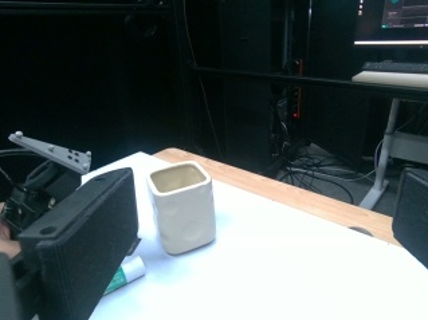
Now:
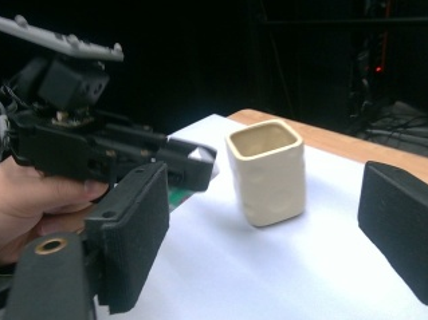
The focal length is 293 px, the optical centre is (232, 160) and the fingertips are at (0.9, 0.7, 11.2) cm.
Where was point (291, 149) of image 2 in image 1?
[201, 186]
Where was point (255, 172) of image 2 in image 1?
[170, 206]
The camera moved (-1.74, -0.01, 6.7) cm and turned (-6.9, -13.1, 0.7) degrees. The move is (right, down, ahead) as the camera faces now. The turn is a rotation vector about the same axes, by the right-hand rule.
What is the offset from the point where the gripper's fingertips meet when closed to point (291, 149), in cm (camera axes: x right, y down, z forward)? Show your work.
Same point in image 1: (201, 186)
Lens distortion: small
Without the rotation = (201, 186) rotated by (6.9, 13.1, -0.7) degrees = (268, 150)
Shift in x = 268 - 291 = -23 px
Pixels from centre = 268 - 232 = 36 px
Depth = (focal length · move right - pixels from centre · move ahead) / shift = (293 · (-1.74) - 36 · 6.7) / (-23) = (-509.82 - 241.2) / (-23) = -751.02 / (-23) = 32.7 cm
Right of the camera = (x - centre x) · depth / focal length = (291 - 232) · 32.7 / 293 = 6.6 cm
Down from the camera = (y - centre y) · depth / focal length = (149 - 160) · 32.7 / 293 = -1.2 cm
From the fingertips = (right, down, depth) - fingertips = (6.6, -1.2, 32.7) - (0.9, 0.7, 11.2) = (5.7, -1.9, 21.5) cm
Between the fingers? no
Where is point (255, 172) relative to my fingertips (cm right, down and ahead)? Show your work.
Same point in image 1: (170, 206)
Lens distortion: small, but the point shifts too little to triangulate reliably
Estimated depth ≈ 32.0 cm
Right of the camera = (x - centre x) · depth / focal length = (255 - 232) · 32.0 / 293 = 2.5 cm
Down from the camera = (y - centre y) · depth / focal length = (172 - 160) · 32.0 / 293 = 1.3 cm
From the fingertips = (right, down, depth) - fingertips = (2.5, 1.3, 32.0) - (0.9, 0.7, 11.2) = (1.6, 0.6, 20.8) cm
Between the fingers? no
